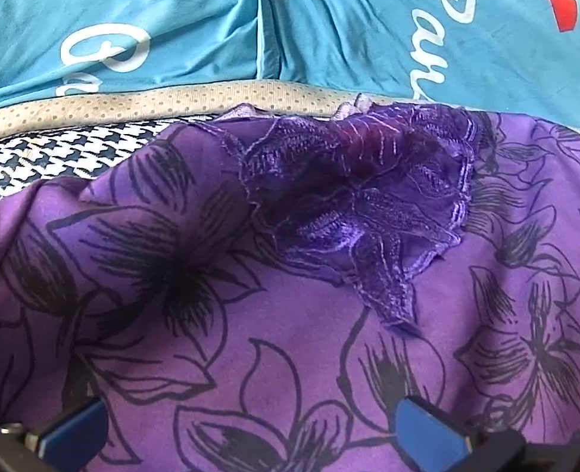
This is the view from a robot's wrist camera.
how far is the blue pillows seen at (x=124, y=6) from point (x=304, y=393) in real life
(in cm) 31.4 centimeters
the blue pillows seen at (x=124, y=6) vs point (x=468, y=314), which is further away the blue pillows seen at (x=124, y=6)
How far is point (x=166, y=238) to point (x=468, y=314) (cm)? 14.5 centimeters
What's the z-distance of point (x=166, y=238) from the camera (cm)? 18.3 centimeters
